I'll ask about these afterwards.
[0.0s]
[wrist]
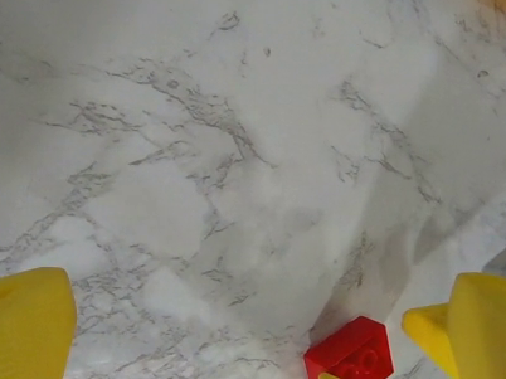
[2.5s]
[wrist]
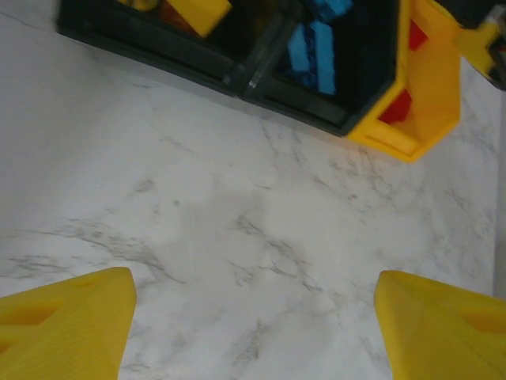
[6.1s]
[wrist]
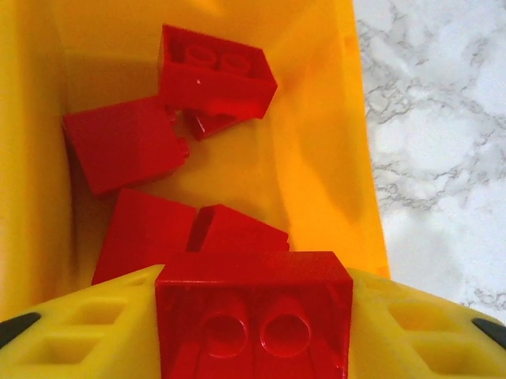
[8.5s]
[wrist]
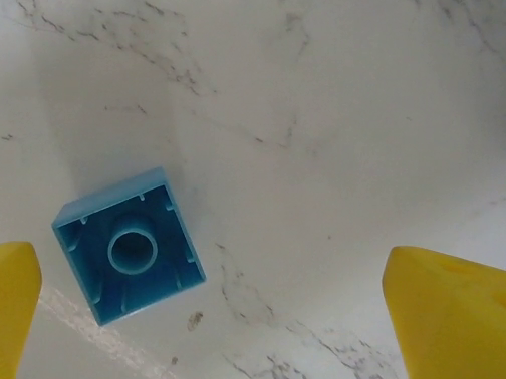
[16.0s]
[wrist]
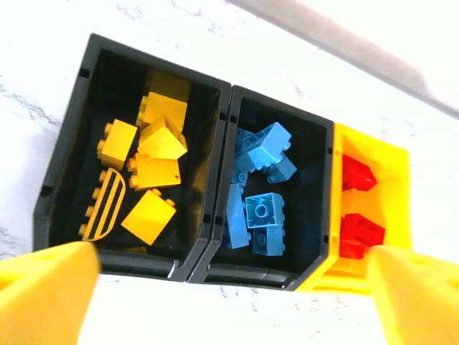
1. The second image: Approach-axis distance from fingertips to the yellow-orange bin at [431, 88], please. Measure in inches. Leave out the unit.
11.5
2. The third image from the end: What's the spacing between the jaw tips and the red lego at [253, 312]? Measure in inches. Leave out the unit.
0.8
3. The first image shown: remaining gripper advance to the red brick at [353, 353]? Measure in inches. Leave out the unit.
4.5
